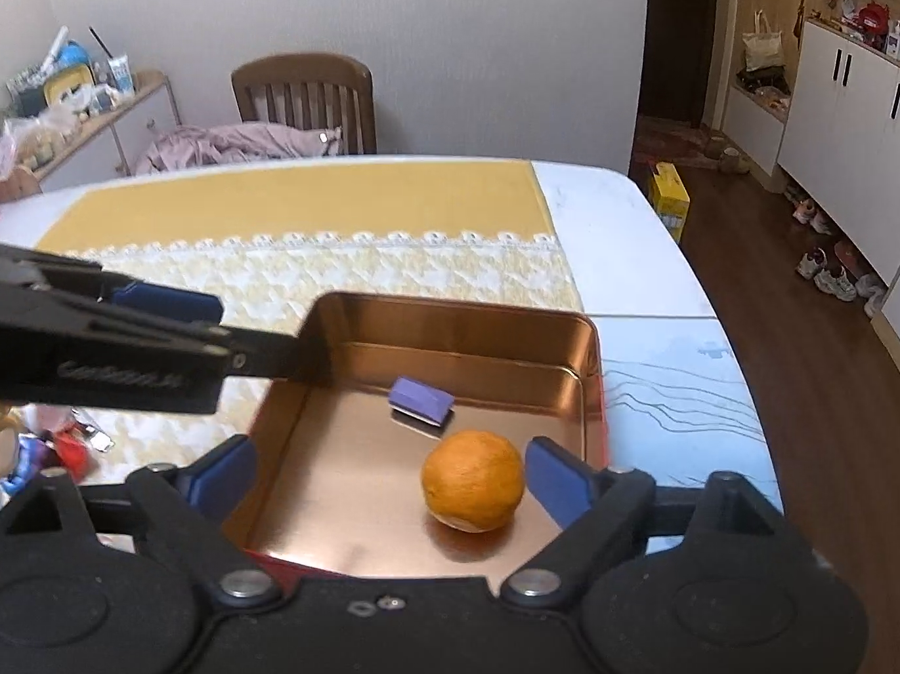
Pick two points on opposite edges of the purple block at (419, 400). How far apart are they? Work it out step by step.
Physical size ≈ 3.9 cm
Edges: (391, 389), (449, 413)
Size in the image = sqrt((449 - 391)^2 + (413 - 389)^2) = 63 px
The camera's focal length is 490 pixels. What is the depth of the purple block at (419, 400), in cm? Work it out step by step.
Depth = focal length * physical size / size in the image = 490 * 3.9 / 63 = 30.3 cm
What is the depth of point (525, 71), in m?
1.087
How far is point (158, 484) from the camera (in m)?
0.081
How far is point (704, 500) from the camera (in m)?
0.073
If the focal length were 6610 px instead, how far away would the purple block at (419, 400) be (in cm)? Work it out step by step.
Depth = focal length * physical size / size in the image = 6610 * 3.9 / 63 = 409.2 cm
